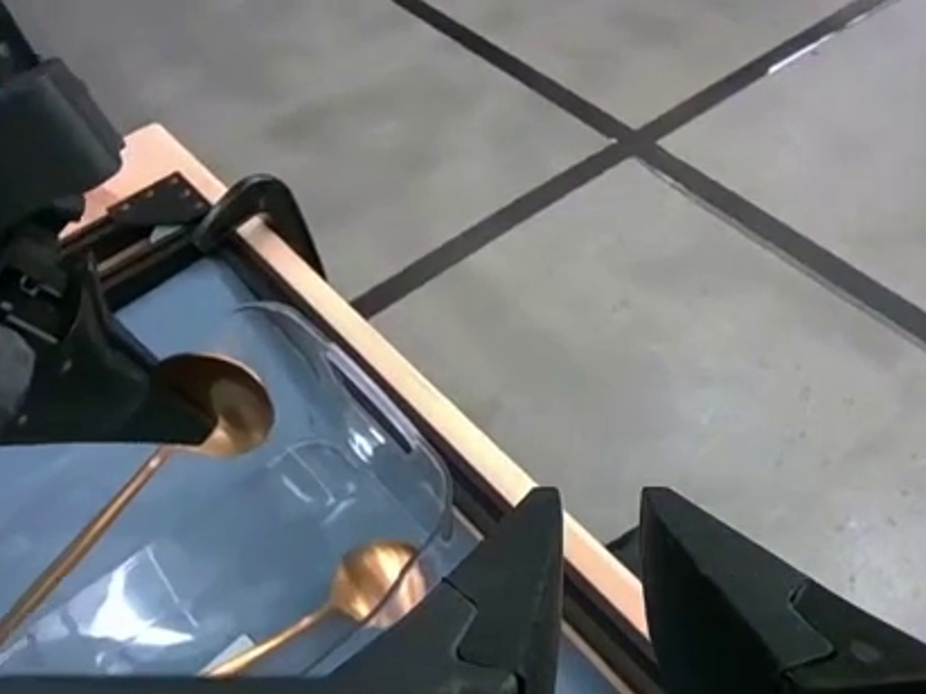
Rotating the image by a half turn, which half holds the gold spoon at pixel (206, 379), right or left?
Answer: Right
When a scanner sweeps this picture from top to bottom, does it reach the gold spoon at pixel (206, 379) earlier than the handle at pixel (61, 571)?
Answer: Yes
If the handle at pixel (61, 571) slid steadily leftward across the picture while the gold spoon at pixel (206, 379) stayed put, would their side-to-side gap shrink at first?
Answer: No
